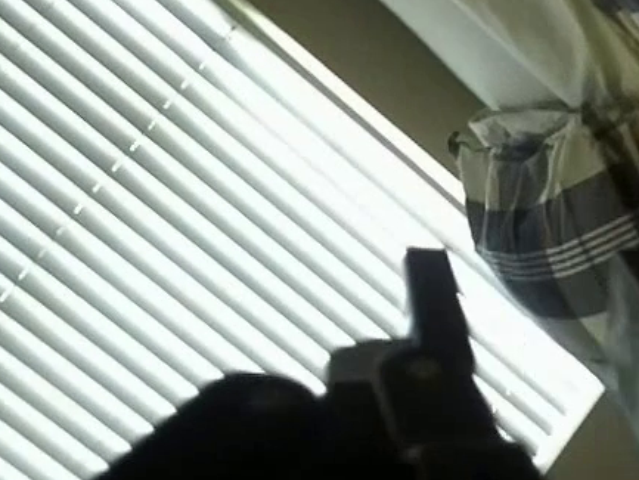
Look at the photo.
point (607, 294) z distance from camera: 50 in
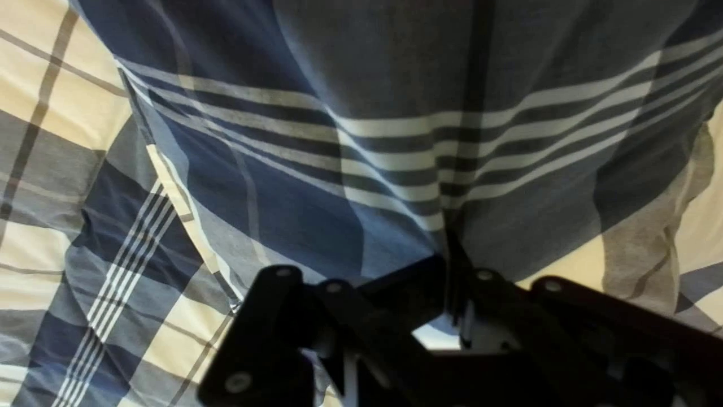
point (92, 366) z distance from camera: 25 in
